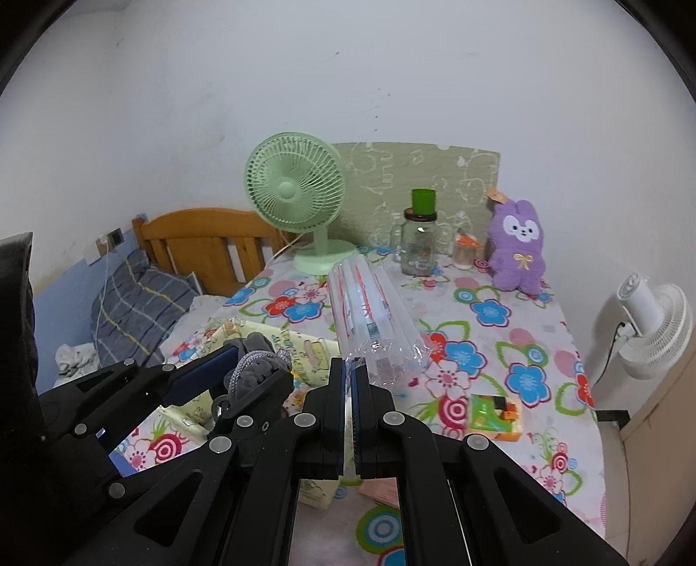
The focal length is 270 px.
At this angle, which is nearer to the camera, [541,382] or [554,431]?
[554,431]

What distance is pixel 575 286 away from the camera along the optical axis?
55.6 cm

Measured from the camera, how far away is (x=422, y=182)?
1.940 ft

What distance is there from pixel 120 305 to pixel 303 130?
38.08 inches

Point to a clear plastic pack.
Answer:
(369, 313)

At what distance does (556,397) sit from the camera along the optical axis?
0.278m

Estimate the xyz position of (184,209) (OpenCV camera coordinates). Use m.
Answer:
(-0.643, -0.357, 0.888)

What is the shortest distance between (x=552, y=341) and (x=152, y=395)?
0.536 m

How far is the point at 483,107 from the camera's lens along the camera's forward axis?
43.3cm

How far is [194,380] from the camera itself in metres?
0.121

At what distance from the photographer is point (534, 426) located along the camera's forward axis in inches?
9.93

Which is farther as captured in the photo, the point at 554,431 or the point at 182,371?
the point at 554,431

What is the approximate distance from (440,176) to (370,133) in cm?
19.7

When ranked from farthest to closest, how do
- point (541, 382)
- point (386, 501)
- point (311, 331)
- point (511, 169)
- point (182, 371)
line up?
point (511, 169) → point (311, 331) → point (541, 382) → point (386, 501) → point (182, 371)

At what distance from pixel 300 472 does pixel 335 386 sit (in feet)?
0.123

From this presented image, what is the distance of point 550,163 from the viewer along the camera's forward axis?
436 mm

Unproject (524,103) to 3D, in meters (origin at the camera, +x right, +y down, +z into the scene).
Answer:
(0.408, -0.444, 0.383)

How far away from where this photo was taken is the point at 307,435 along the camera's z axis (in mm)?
74
